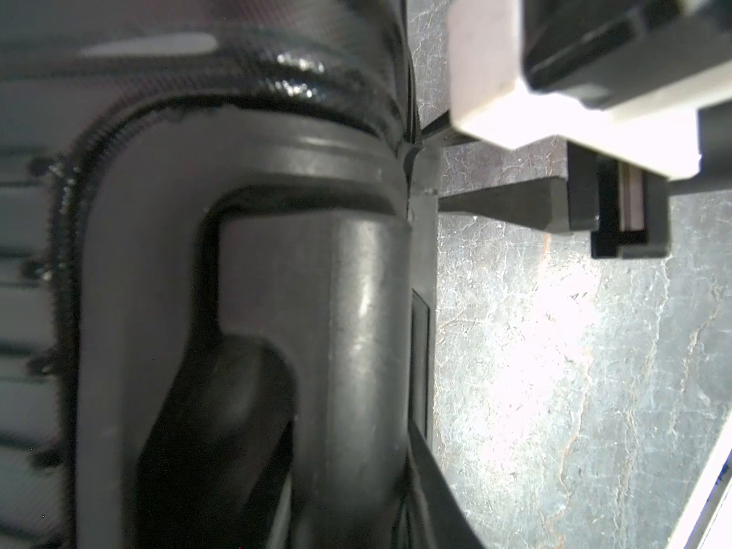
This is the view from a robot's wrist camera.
Tell me the distance between the camera and the spot at pixel column 526, row 408.
Answer: 10.4 inches
Straight-line distance, the spot at pixel column 454, row 102 to the spot at pixel column 679, row 154?
Answer: 3.1 inches
Is the spot at pixel column 679, row 154 less than 6.3 inches out from the lens?
Answer: yes
Compute the norm of the vector from the spot at pixel column 463, row 464 to the spot at pixel column 493, row 513.
Answer: 1.7 inches
Depth of the spot at pixel column 678, row 380 from the viewer?
Answer: 9.9 inches
Could you figure out which of the spot at pixel column 493, row 513 and the spot at pixel column 454, row 102 is farther away?
Answer: the spot at pixel column 493, row 513
If you measured from the camera, would the spot at pixel column 575, row 83 or the spot at pixel column 463, row 464 be closer?
Answer: the spot at pixel column 575, row 83
Estimate how far the spot at pixel column 678, row 380 lies from the spot at pixel column 526, row 408 in the physical scene.
Answer: 4.3 inches
